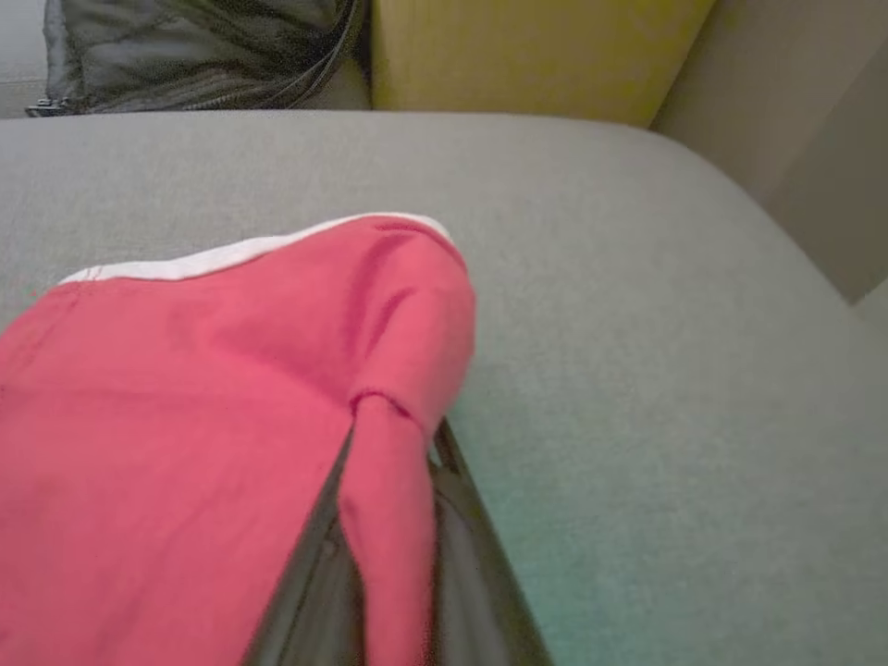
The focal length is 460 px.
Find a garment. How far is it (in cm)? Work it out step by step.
Location: (142, 54)
Endpoints: (47, 57), (343, 57)
Span in pixels = 343 - 47 = 296 px
True span ≈ 26.5 cm
Depth = focal length * true span / span in pixels = 460 * 26.5 / 296 = 41.2 cm
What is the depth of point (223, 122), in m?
0.328
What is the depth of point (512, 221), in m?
0.277
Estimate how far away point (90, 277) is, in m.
0.202
